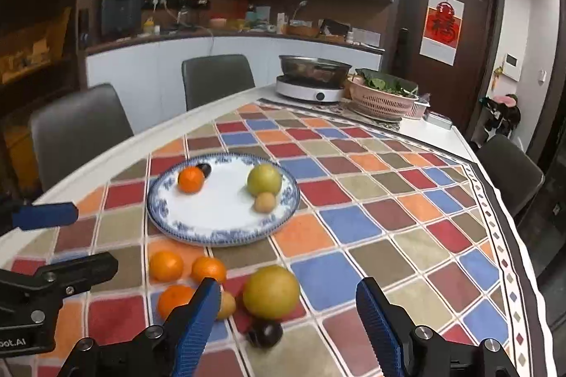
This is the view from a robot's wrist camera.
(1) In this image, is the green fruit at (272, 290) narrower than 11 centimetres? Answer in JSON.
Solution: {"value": true}
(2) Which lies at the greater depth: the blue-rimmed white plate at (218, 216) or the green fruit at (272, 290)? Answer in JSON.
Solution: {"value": "blue-rimmed white plate"}
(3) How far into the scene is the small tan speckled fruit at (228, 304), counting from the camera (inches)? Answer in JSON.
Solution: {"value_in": 8.3}
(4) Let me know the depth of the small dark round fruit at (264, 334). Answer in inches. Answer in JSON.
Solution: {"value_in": 7.5}
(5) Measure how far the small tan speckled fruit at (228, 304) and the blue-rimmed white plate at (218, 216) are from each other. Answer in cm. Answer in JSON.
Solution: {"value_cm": 14.4}
